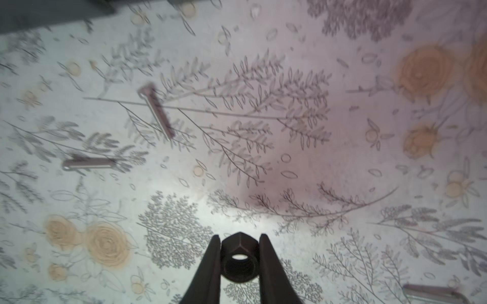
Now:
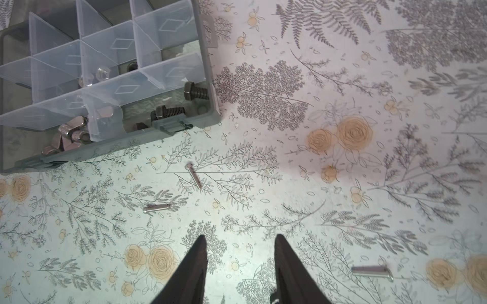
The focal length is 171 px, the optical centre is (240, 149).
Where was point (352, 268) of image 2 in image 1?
[405, 286]
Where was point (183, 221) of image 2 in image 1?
[140, 190]
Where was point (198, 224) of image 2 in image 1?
[167, 198]
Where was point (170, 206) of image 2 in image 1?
[114, 163]
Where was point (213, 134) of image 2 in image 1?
[200, 27]
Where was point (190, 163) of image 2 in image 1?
[151, 87]
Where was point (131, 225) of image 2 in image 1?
[48, 186]
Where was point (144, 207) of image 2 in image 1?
[68, 160]
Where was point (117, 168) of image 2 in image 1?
[2, 78]
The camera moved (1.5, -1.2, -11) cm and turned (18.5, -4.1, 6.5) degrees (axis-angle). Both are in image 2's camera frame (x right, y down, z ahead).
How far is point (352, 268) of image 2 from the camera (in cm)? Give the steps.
Match in image 1: (405, 286)
Lens distortion: small, but non-square pixels can throw off triangulation
Estimated depth ≈ 19.3 cm
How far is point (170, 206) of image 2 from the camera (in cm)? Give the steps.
Match in image 1: (114, 163)
Lens distortion: small
With the camera's turn undone = (114, 163) rotated by (-18.5, 4.1, -6.5) degrees = (127, 235)
Disparity in x = 127 - 170 = -43 px
Pixels from centre = 127 - 240 = -113 px
Depth = (focal length * move right - pixels from centre * move ahead) / disparity = (171 * 1.5 - (-113) * (-11)) / (-43) = (256.5 - 1243) / (-43) = -986.5 / (-43) = 22.9 cm
